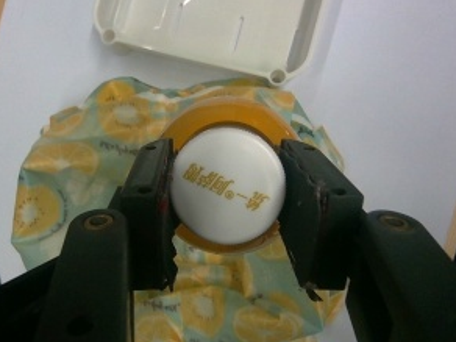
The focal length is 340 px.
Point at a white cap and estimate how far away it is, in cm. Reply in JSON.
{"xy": [228, 175], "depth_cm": 9.1}
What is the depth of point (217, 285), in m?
0.287
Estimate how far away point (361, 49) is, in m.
0.319
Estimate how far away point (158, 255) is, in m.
0.078
